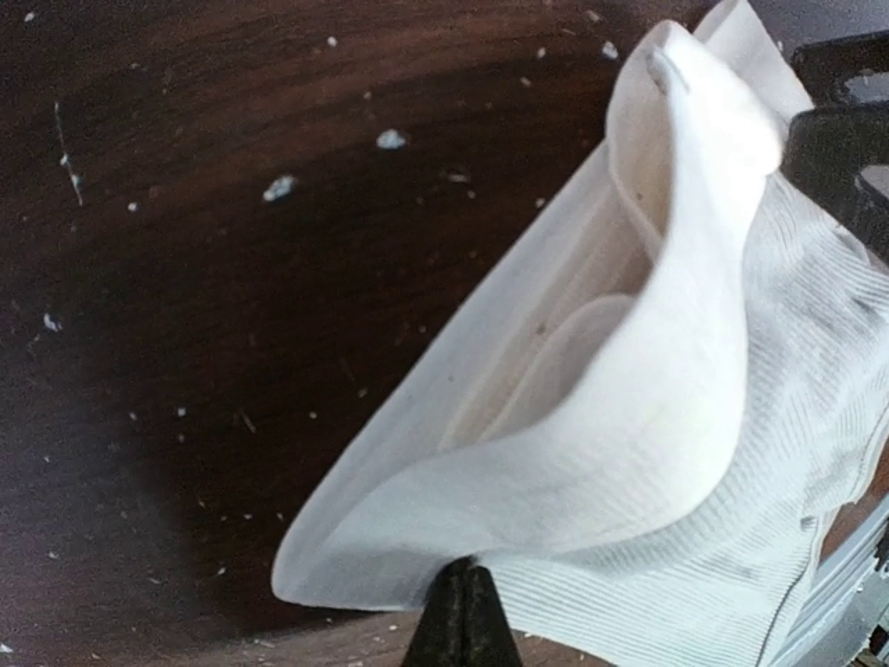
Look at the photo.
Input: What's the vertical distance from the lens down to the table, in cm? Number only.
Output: 7.4
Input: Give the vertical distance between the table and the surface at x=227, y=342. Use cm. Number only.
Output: 0.0
